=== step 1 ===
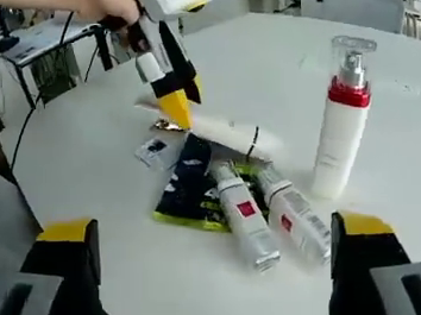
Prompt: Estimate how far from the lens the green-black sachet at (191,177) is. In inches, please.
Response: That's 12in.

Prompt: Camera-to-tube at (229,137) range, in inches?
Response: Close to 11in.

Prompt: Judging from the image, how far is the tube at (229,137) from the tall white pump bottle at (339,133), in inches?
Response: Best guess: 5in.

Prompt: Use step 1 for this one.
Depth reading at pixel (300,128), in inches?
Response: Depth: 14in.

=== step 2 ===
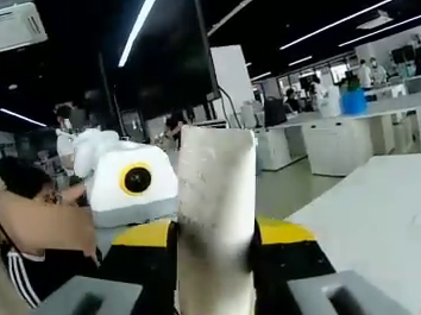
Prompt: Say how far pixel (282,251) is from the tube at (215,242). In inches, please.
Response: Estimated: 1in.

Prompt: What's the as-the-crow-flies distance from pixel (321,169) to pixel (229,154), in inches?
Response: My estimate is 126in.

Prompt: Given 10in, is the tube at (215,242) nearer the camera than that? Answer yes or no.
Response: Yes.

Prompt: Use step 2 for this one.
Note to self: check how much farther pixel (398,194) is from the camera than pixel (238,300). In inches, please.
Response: Something like 21in.

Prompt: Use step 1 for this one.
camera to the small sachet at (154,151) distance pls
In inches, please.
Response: I'd estimate 14in.

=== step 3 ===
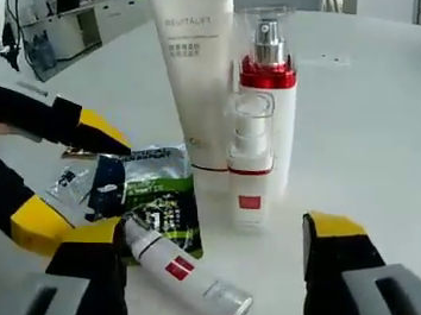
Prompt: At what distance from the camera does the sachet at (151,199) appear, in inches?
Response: The camera is 10in from the sachet at (151,199).

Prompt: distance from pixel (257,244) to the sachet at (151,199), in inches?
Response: Just about 4in.

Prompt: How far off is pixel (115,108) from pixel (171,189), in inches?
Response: About 9in.

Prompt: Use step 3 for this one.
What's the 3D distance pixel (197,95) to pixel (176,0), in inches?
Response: Approximately 3in.

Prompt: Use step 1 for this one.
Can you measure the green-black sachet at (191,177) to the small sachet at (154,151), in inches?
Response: They're about 3in apart.

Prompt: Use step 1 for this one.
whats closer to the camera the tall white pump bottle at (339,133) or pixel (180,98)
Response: The tall white pump bottle at (339,133) is nearer.

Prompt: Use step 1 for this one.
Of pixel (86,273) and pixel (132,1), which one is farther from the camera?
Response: Pixel (132,1) lies farther out.

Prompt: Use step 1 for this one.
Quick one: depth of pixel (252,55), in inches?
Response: Roughly 24in from the viewpoint.

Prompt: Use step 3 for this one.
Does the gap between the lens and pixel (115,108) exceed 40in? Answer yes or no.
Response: No.

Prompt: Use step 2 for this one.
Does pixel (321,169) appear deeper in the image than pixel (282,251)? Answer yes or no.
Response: Yes.

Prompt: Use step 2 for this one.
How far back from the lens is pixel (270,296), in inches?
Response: I'd say 3in.

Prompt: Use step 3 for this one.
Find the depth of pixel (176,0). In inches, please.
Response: 5in, roughly.

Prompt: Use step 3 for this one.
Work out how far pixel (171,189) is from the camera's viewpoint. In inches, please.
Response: Somewhere near 10in.

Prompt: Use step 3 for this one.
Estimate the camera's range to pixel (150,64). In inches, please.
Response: Around 21in.

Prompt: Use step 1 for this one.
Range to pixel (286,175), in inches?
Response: I'd say 11in.

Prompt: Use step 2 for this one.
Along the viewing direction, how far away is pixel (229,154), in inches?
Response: Roughly 4in from the viewpoint.

